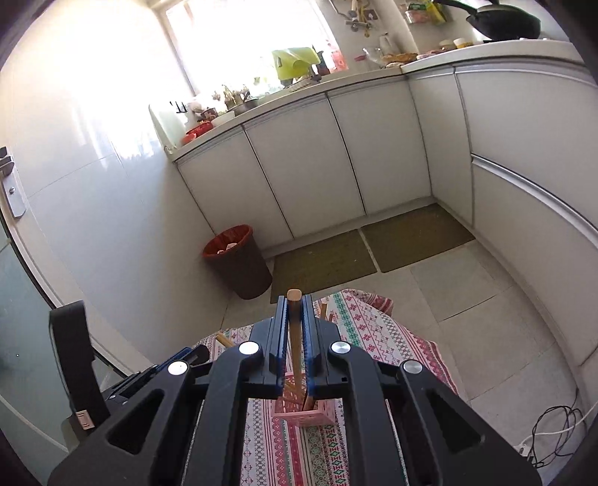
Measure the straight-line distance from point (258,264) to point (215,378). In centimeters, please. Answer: I'd say 101.6 centimeters.
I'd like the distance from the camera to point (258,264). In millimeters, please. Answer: Its depth is about 1067 millimeters.
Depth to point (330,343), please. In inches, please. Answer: Looks like 3.3 inches.
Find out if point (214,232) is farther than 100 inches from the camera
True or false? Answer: false
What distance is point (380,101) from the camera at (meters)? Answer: Estimated at 0.839 meters.
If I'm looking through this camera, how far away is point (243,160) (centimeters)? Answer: 100.9 centimeters from the camera.
